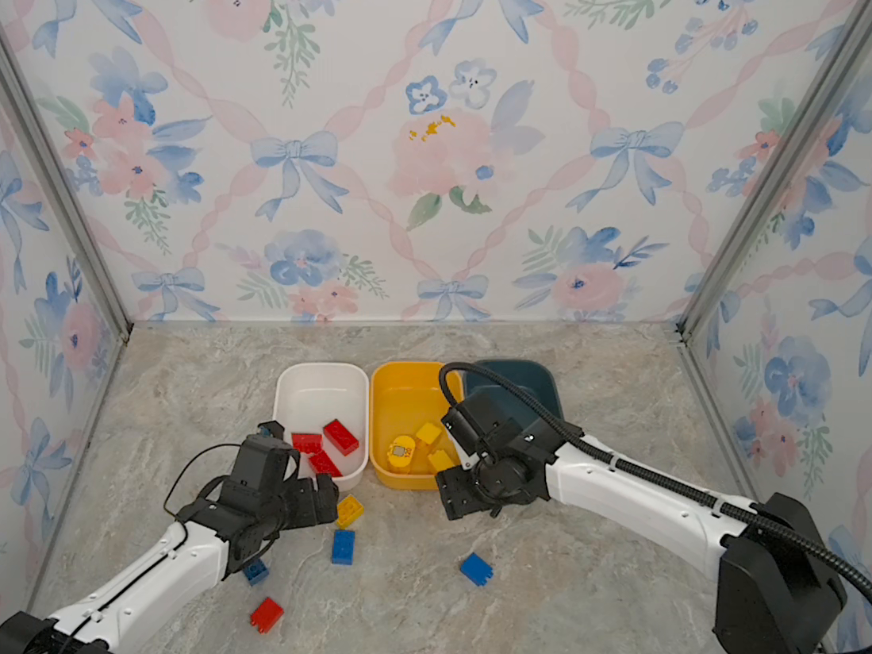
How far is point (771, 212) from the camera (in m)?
1.02
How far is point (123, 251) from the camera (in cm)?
112.9
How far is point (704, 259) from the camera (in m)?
1.14
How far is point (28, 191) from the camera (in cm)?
94.7
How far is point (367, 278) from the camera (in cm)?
119.2
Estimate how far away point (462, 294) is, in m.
1.22
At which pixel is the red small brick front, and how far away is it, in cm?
(267, 613), 85.8 cm
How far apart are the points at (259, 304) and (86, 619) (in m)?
0.84
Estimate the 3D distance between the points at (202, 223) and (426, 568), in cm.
72.0
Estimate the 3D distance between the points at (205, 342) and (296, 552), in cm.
49.7
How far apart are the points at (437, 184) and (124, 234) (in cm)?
58.4
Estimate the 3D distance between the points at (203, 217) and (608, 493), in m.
0.84
